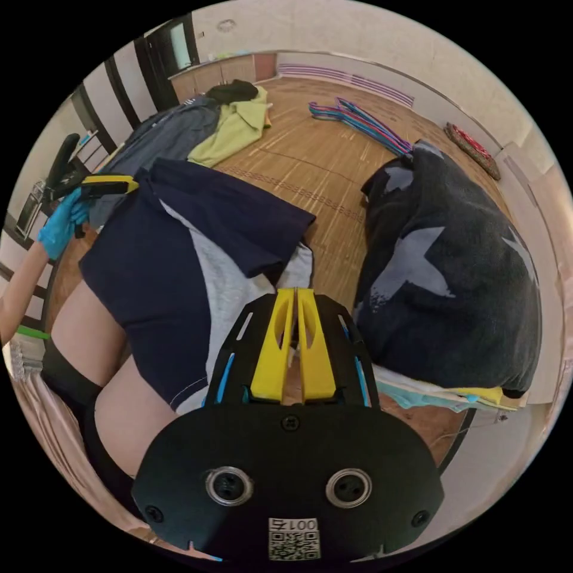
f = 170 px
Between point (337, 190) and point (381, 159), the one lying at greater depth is point (381, 159).
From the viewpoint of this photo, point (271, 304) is 9.9 cm away.
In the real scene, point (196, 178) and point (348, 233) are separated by 26.1 cm, point to point.
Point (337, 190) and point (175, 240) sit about 27.9 cm from each other.
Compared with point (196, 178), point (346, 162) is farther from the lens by 8.4 cm.
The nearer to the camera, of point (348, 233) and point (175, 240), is point (175, 240).
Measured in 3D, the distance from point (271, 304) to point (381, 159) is 48.5 cm.
